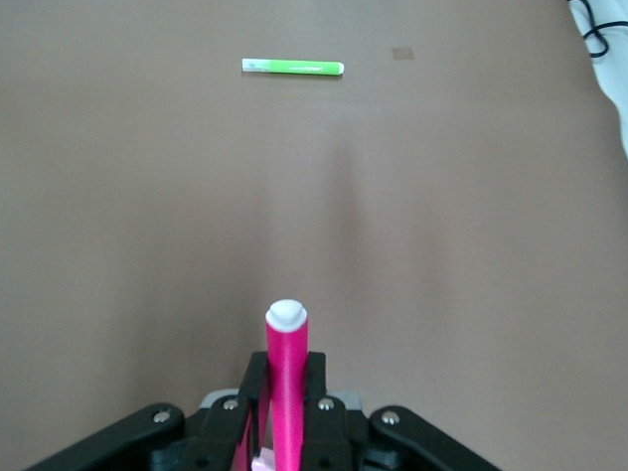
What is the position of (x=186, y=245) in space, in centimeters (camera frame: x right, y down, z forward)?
(-13.4, 1.1, 40.3)

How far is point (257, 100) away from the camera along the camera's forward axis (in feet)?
1.608

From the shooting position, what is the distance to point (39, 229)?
0.398 meters

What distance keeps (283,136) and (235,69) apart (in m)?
0.126

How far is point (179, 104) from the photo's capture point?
1.568 feet

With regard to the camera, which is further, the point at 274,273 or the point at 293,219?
the point at 293,219

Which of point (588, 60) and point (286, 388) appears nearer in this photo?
point (286, 388)

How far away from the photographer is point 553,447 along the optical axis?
0.351m

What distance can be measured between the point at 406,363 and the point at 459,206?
194 millimetres

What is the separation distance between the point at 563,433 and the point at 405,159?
32.6cm

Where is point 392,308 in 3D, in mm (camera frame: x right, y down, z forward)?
(81, 75, 393)

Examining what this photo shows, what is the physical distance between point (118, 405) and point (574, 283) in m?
0.479

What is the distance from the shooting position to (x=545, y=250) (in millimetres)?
434

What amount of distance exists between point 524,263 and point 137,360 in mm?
413

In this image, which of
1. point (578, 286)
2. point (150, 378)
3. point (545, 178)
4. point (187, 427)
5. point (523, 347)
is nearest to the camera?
point (187, 427)

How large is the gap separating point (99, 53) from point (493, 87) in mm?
534

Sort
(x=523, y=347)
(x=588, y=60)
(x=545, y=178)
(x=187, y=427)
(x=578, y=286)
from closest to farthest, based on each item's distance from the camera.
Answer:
1. (x=187, y=427)
2. (x=523, y=347)
3. (x=578, y=286)
4. (x=545, y=178)
5. (x=588, y=60)

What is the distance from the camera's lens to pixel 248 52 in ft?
1.719

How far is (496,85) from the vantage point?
53.5 centimetres

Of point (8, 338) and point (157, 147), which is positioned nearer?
point (8, 338)

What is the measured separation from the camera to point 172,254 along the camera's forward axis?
0.398 metres

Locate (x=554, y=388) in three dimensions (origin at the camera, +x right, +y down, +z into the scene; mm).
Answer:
(237, 150, 373)

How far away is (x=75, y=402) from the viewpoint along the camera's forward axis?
0.335 m
